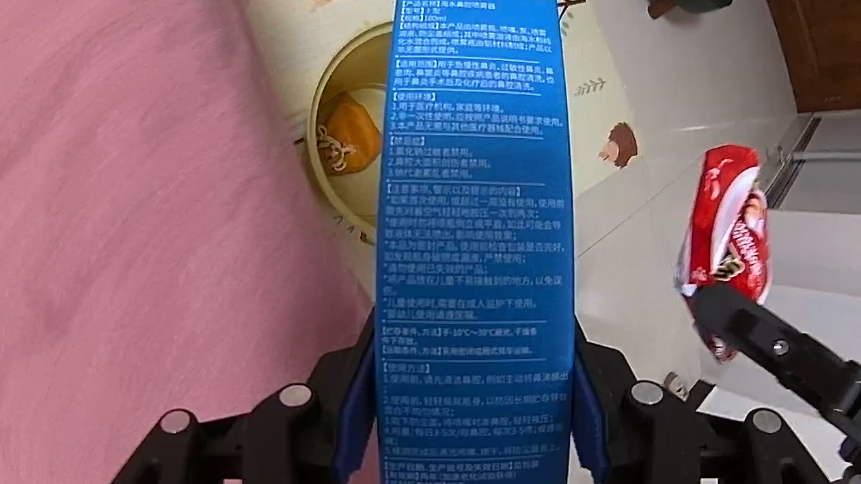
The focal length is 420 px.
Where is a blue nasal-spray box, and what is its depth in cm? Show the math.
Location: (474, 354)
Endpoints: (378, 270), (572, 272)
Span in pixels = sqrt((572 - 378)**2 + (272 - 270)**2) = 194 px
True span ~ 4.4 cm
Depth = focal length * true span / span in pixels = 420 * 4.4 / 194 = 9.5 cm
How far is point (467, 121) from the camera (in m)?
0.098
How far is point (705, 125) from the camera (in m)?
1.247
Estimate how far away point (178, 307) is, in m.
0.161
